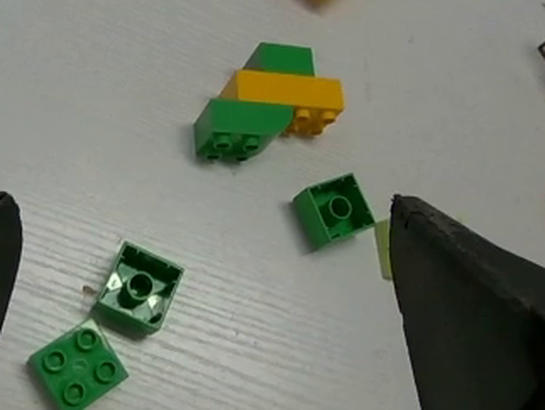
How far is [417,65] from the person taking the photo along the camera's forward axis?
1.468ft

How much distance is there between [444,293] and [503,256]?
0.012 metres

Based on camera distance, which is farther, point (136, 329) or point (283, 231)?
point (283, 231)

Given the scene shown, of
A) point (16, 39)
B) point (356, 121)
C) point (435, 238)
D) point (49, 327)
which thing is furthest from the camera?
point (356, 121)

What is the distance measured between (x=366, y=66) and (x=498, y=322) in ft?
1.167

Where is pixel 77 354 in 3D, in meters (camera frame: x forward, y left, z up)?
(0.293, 0.086, -0.065)

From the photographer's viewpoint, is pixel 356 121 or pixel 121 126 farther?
pixel 356 121

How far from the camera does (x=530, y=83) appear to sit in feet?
1.585

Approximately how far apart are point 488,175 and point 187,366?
233 mm

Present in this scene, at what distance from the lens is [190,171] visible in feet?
1.183

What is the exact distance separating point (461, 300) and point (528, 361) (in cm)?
2.3

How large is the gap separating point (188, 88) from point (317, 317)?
0.476ft

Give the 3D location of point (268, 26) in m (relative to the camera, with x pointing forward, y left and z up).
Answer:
(0.412, 0.003, 0.113)

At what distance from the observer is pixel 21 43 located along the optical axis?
34.6 cm

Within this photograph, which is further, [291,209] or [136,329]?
[291,209]

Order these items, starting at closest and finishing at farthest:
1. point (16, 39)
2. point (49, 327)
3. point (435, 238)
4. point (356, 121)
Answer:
point (435, 238) → point (49, 327) → point (16, 39) → point (356, 121)

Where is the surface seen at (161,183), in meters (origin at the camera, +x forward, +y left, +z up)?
(0.352, 0.059, 0.012)

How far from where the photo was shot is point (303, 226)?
375 millimetres

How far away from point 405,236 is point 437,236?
2.0 cm

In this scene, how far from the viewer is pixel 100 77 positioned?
14.06 inches

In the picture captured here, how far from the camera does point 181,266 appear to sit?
34.3cm

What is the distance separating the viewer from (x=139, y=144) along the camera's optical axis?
0.354m

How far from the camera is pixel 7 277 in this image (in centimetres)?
14.1
